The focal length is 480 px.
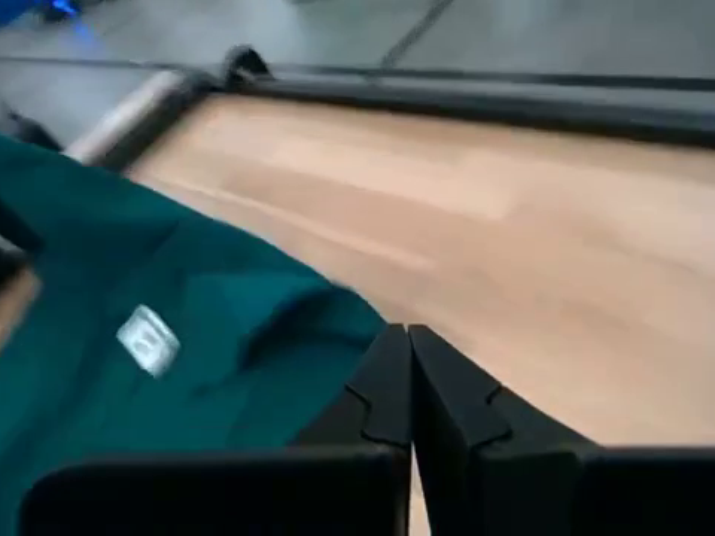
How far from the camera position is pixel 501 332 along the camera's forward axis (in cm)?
29.4

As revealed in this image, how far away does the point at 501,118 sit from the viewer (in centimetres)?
41.0

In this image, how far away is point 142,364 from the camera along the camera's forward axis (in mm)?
388

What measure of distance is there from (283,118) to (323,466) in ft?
1.869

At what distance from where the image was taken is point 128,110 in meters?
0.735

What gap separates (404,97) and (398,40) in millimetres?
2183

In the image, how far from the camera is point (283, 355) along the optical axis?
0.339 metres

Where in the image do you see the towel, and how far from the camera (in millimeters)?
[115, 298], 424 millimeters

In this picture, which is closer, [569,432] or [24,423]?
[569,432]

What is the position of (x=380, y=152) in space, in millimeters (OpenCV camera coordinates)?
(22, -108, 454)

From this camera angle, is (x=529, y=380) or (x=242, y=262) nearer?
(x=529, y=380)

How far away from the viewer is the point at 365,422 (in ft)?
0.210

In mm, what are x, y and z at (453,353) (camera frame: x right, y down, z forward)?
(18, 16, 89)

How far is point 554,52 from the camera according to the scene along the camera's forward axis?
1.901 metres

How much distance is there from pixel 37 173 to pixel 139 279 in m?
0.110

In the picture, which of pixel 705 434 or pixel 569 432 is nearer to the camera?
pixel 569 432

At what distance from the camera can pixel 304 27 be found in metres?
2.965

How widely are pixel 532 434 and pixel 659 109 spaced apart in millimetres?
374
